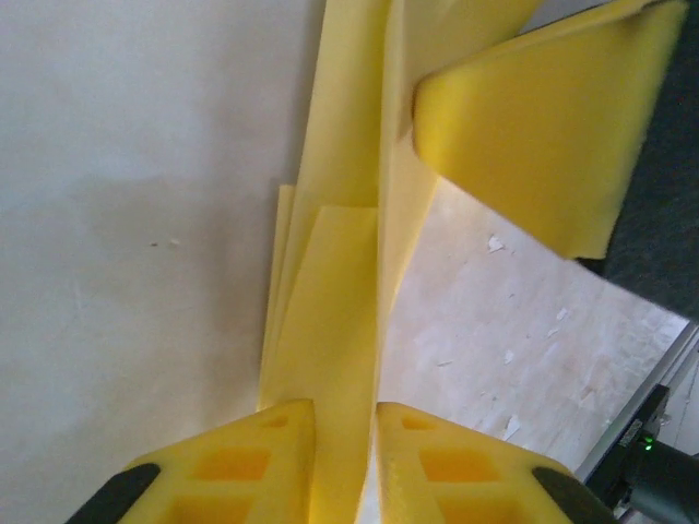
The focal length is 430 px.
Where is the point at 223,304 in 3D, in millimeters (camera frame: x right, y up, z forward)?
(-22, -7, 80)

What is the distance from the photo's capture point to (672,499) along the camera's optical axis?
335 millimetres

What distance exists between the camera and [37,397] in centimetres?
6.4

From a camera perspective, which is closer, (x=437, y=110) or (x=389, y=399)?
(x=437, y=110)

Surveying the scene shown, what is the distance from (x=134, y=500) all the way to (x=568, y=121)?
0.077m

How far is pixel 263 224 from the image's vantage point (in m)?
0.082

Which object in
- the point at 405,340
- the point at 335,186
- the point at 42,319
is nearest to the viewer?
the point at 42,319

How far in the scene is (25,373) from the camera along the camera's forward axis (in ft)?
0.202

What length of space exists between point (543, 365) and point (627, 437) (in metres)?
0.250

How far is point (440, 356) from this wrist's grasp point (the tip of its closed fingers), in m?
0.053

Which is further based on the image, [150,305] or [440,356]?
[440,356]

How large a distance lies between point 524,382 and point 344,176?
150mm

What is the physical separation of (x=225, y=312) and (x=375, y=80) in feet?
0.173

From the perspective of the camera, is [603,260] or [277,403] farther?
[277,403]

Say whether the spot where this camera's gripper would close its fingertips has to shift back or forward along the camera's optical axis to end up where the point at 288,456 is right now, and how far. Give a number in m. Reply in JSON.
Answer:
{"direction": "back", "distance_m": 0.027}

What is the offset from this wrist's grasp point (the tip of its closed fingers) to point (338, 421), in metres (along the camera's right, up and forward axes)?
(-0.002, 0.000, 0.000)

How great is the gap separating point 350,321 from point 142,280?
41 mm

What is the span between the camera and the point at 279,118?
7.9 centimetres

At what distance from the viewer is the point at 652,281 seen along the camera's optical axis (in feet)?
0.199

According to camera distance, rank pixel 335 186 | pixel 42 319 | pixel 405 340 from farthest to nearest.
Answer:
pixel 405 340 > pixel 335 186 > pixel 42 319

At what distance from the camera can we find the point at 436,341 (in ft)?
0.434

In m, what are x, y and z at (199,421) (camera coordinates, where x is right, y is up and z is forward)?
(-0.028, -0.030, 0.083)

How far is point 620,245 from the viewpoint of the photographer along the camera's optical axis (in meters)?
0.060

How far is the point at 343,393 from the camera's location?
0.305 feet

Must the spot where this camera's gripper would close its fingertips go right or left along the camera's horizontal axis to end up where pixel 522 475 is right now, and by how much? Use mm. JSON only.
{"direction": "right", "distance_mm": 25}

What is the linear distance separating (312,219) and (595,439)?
324 mm

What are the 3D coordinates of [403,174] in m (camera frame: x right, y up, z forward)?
(0.013, 0.020, 0.092)
